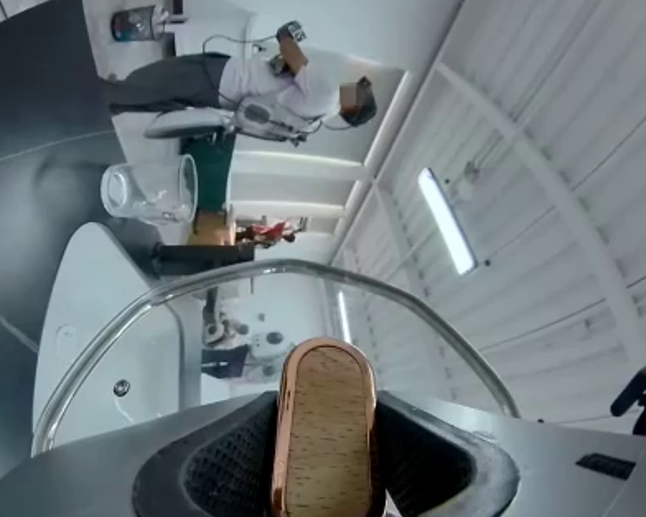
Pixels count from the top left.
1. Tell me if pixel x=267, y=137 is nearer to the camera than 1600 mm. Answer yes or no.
Yes.
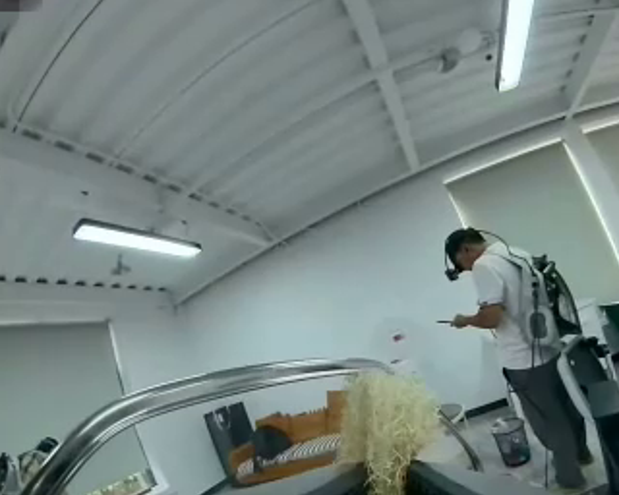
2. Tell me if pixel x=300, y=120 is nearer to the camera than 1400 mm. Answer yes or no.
No.
